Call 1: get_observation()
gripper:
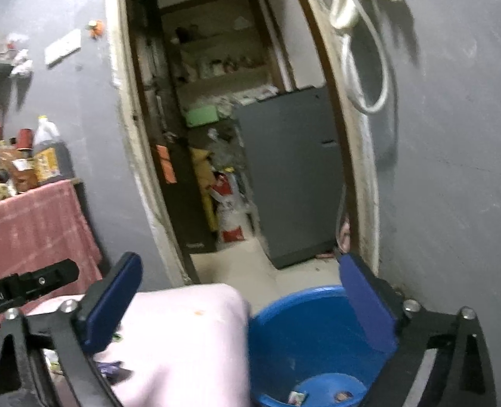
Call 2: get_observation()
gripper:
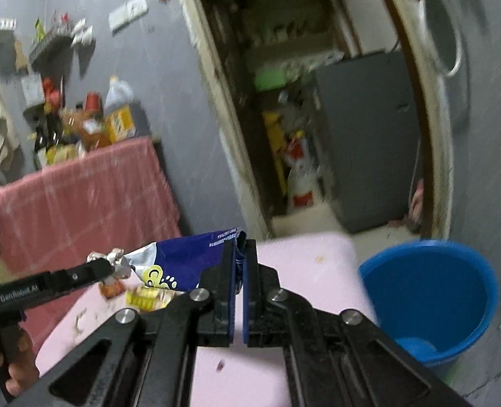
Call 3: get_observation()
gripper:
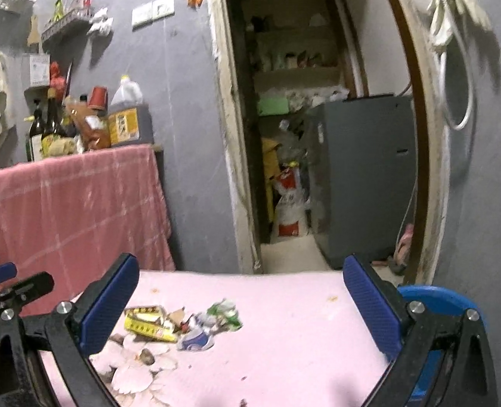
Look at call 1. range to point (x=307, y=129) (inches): 42
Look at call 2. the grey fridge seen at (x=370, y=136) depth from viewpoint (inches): 38
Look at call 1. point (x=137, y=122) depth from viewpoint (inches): 26
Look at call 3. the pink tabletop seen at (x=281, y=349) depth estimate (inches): 9
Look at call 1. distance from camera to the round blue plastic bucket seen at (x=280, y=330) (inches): 17
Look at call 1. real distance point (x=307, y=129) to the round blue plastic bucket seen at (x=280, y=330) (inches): 35
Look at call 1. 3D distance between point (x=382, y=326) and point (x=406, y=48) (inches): 28
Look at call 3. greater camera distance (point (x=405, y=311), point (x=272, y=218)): point (x=272, y=218)
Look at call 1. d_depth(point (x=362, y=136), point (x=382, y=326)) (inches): 25
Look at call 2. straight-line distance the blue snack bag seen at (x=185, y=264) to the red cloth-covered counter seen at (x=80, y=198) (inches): 15
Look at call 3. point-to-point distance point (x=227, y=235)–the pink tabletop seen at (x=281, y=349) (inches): 22
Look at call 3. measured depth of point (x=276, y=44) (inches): 67
